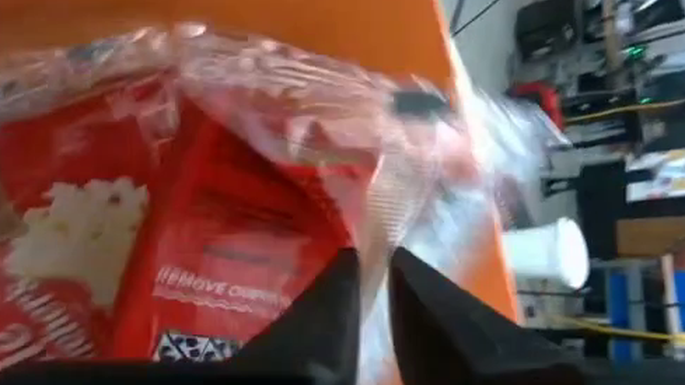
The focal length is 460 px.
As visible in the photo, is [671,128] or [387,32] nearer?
[387,32]

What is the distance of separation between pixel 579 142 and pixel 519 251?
2352 mm

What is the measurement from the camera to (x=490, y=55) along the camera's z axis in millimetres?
3627

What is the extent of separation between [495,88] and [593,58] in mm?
1453

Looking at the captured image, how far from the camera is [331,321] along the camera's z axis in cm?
6.8

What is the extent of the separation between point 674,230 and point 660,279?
836 millimetres

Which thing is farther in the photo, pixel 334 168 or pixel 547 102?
pixel 547 102

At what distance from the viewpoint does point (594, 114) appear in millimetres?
4041

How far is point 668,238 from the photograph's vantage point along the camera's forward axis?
15.175ft

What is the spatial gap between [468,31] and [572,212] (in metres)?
2.662

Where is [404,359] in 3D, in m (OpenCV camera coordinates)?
(0.013, 0.034, 0.093)

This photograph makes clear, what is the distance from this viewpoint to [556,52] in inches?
166.85

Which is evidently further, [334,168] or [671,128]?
[671,128]

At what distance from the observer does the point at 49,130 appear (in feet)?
0.424

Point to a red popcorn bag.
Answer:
(170, 240)

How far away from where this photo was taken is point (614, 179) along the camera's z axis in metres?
4.739

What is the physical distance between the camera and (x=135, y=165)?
0.434ft

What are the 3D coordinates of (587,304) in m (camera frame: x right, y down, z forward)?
(2.228, 1.018, 4.137)
